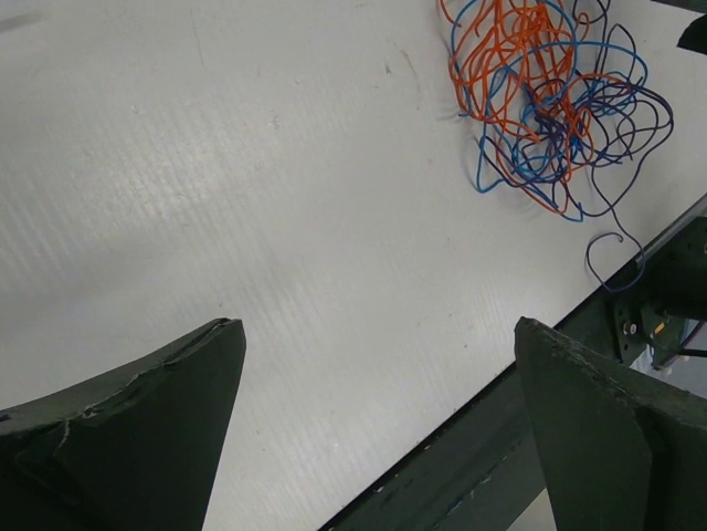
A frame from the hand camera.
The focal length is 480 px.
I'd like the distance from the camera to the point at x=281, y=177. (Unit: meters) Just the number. 0.250
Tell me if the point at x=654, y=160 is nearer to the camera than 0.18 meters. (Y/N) N
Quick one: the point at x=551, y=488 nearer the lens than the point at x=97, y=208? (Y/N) Y
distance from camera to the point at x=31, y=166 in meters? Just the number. 0.197
